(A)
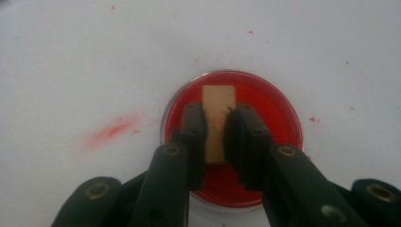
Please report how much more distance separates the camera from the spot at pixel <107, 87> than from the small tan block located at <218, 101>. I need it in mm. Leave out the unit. 37
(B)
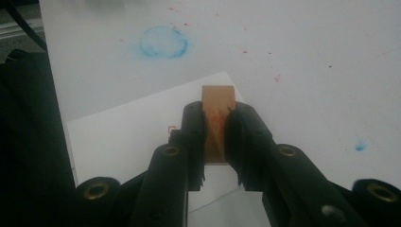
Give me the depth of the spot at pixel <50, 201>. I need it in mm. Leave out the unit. 138
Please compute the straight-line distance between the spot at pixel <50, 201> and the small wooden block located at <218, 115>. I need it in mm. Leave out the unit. 130
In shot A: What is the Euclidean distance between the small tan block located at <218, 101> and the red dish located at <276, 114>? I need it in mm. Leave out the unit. 44
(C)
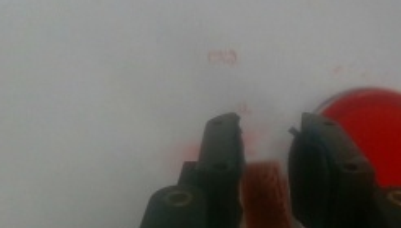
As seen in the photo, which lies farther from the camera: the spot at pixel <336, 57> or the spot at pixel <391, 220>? spot at pixel <336, 57>
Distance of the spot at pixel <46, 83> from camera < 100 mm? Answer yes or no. No.
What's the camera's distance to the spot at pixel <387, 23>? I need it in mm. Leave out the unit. 181
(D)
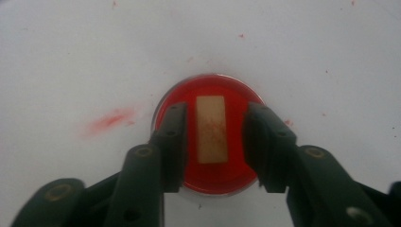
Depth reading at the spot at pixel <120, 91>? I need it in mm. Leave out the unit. 145
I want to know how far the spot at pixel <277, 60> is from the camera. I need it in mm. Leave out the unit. 161
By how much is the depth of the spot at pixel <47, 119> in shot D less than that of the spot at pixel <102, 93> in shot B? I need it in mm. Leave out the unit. 41
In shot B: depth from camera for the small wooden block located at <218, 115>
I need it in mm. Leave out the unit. 105
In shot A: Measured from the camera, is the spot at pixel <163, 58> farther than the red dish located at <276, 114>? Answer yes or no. Yes.
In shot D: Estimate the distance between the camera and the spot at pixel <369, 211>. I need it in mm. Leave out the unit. 48
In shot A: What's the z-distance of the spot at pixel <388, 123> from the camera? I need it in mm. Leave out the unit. 138
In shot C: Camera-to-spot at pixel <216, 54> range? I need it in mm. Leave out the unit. 169
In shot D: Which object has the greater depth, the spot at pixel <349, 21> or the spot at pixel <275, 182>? spot at pixel <349, 21>
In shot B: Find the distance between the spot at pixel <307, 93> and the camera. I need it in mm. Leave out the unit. 200
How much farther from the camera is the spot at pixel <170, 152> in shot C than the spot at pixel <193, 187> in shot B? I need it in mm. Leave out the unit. 68
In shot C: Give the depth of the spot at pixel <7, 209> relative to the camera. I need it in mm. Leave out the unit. 138
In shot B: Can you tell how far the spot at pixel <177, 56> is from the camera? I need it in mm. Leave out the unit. 204
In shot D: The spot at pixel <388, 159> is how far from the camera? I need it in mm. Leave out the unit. 156
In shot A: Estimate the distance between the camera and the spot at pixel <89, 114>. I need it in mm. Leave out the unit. 124
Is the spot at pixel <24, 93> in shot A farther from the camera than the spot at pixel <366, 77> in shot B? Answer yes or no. No.
